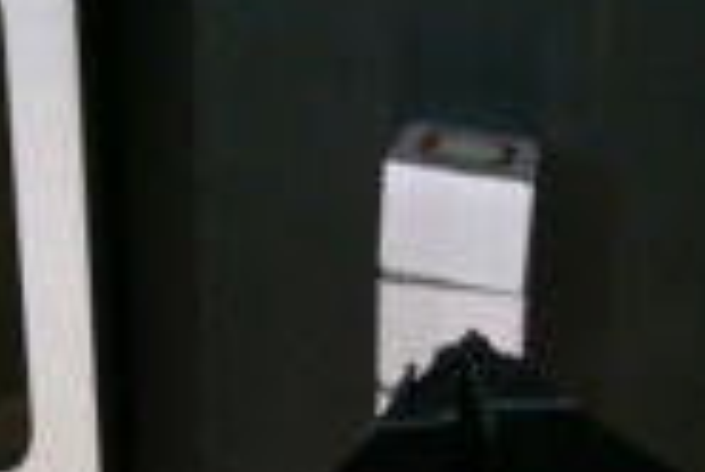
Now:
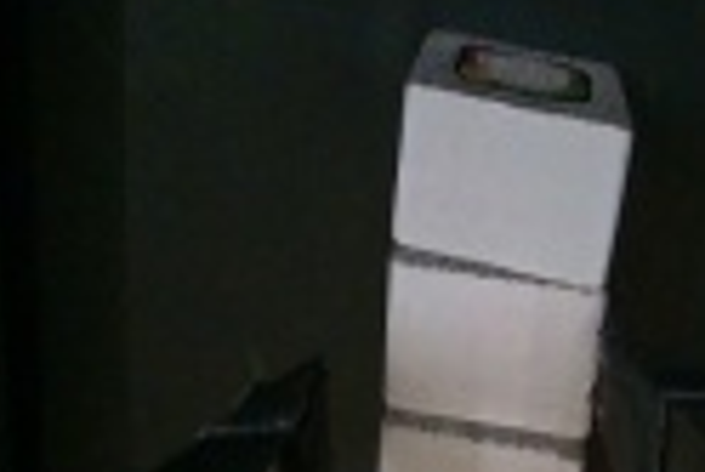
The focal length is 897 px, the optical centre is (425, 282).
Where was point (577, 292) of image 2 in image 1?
[504, 297]
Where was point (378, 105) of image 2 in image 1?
[370, 175]
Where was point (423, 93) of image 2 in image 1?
[396, 166]
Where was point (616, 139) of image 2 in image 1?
[524, 192]
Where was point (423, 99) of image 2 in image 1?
[396, 170]
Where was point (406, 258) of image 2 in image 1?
[388, 278]
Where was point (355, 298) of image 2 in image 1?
[362, 318]
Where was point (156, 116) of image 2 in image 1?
[218, 194]
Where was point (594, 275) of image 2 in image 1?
[514, 285]
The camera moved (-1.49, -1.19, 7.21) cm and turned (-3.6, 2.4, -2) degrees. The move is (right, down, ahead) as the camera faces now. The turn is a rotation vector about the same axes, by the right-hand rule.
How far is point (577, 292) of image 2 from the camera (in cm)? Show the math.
Same point in image 1: (504, 297)
Lens distortion: small
Corrected for the turn = (504, 297) rotated by (3.6, -2.4, 2) degrees = (467, 243)
Shift in x = 467 - 577 = -110 px
Pixels from centre = 467 - 425 = 42 px
Depth = (focal length × move right - pixels from centre × move ahead) / shift = (897 × (-1.49) - 42 × 7.21) / (-110) = (-1336.53 - 302.82) / (-110) = -1639.35 / (-110) = 14.9 cm
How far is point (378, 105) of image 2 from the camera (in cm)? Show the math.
Same point in image 1: (370, 175)
Lens distortion: small, but non-square pixels can throw off triangulation
Depth ≈ 17.8 cm
